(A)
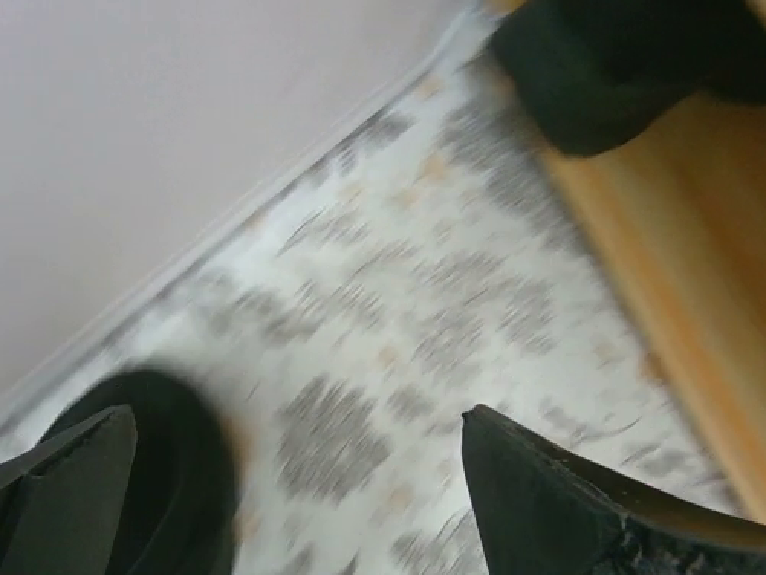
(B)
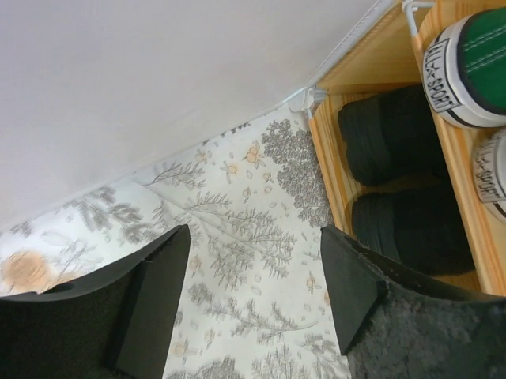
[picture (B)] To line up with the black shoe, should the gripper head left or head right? right
